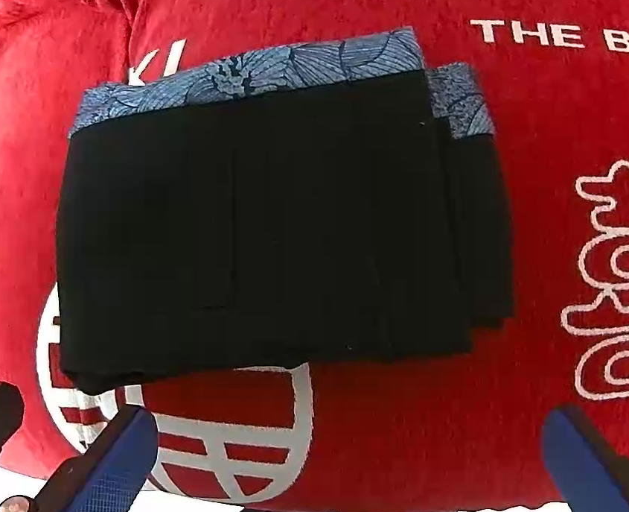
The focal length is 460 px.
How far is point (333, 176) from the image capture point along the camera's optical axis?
9.46 inches

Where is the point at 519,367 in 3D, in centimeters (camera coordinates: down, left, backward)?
(7.1, -13.3, -27.0)

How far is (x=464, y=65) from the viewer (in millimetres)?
260

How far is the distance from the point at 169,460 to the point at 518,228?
0.314 metres

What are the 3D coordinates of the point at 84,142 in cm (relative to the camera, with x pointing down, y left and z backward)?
(-7.6, 15.4, -27.3)

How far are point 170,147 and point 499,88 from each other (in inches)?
9.11

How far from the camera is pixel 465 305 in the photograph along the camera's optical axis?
232 millimetres

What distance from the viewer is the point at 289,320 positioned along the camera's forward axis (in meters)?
0.235

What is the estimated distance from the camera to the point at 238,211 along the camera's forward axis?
24.8 cm

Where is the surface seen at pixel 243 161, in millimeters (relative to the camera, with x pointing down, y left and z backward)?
(-53, 40, -252)

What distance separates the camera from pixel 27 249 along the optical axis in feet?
1.208

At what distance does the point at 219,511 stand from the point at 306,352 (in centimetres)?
70.6

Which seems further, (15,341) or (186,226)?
(15,341)

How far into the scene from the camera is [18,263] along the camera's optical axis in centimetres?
36.6

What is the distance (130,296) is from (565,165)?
29.6cm

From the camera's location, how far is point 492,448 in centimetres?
27.4

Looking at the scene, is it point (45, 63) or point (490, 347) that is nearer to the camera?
point (490, 347)

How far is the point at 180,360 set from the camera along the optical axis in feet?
0.813

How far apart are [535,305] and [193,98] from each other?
25.3 cm

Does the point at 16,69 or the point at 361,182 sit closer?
the point at 361,182

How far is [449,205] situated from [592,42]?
0.728 feet
